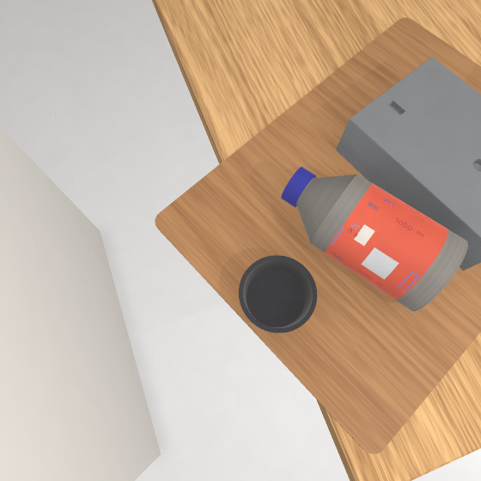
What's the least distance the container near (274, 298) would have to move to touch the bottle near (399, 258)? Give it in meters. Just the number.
0.018
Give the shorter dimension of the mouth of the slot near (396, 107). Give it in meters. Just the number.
0.006
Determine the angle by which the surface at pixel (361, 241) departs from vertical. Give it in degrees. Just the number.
47
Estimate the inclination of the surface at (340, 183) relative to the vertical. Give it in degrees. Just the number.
50
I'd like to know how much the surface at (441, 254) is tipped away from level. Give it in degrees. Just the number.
3
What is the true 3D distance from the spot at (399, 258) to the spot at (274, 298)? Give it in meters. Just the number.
0.098
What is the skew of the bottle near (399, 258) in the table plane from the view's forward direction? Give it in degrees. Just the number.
54
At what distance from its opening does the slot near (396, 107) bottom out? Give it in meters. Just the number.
0.005
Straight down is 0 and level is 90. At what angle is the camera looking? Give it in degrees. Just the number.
20
